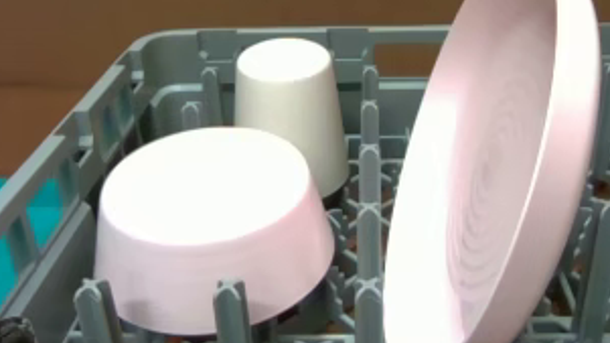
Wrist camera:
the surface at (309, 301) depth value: 34.4cm.
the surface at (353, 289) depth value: 36.4cm.
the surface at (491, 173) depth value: 28.8cm.
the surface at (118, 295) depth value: 29.9cm.
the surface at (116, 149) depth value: 41.3cm.
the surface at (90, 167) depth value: 37.1cm.
